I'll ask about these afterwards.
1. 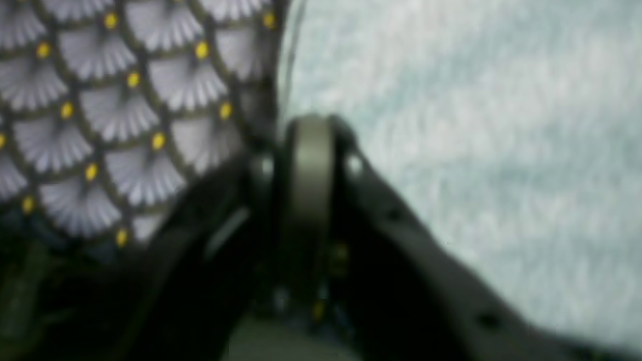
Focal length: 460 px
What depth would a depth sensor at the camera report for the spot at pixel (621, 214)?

Its depth is about 6.5 inches.

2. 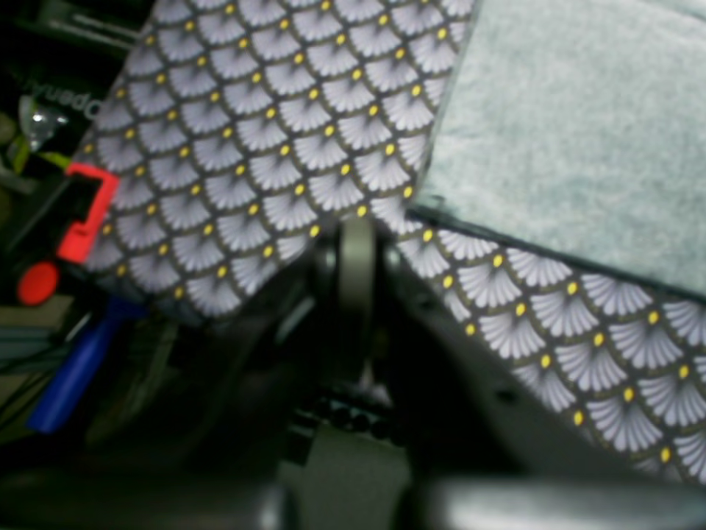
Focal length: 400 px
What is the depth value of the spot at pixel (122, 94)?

Around 10.0 inches.

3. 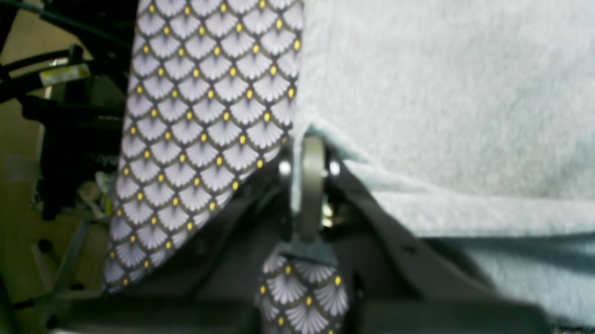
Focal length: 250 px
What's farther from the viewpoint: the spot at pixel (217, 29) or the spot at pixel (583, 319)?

I'd go with the spot at pixel (217, 29).

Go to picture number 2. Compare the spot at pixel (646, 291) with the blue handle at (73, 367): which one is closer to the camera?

The spot at pixel (646, 291).

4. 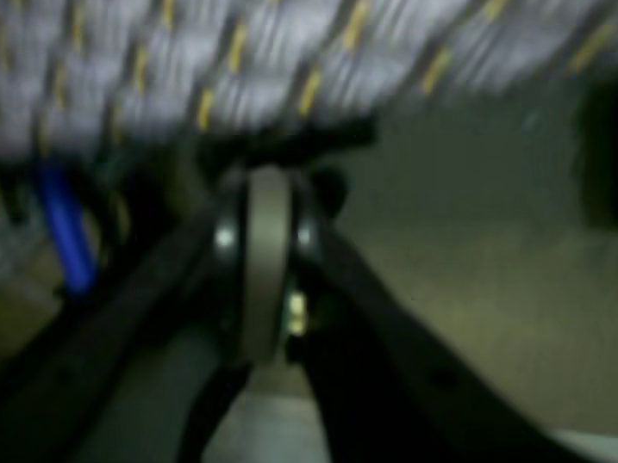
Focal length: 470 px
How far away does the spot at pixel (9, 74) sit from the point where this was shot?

It's roughly 6.7 inches from the lens.

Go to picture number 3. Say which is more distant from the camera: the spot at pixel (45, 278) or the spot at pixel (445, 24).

Farther: the spot at pixel (45, 278)

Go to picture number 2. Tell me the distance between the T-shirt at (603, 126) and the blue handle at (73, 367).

14.3 inches or so.

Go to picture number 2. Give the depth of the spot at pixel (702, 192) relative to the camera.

8.2 inches or so.

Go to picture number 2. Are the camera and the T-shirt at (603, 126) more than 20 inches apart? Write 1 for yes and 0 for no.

0

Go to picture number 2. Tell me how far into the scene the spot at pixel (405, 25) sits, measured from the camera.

Looks like 9.8 inches.

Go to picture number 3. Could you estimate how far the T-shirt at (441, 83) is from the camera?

It's about 7.1 inches away.

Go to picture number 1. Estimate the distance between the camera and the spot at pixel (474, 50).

It's about 6.6 inches away.

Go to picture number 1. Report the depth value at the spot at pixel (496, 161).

I'd say 6.4 inches.

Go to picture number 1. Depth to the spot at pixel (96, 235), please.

I'd estimate 6.7 inches.

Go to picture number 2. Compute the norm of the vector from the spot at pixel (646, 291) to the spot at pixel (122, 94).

Looks like 12.8 inches.

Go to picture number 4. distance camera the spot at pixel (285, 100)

I'd estimate 6.1 inches.

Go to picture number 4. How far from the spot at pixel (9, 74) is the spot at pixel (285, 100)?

Best guess: 4.4 inches.

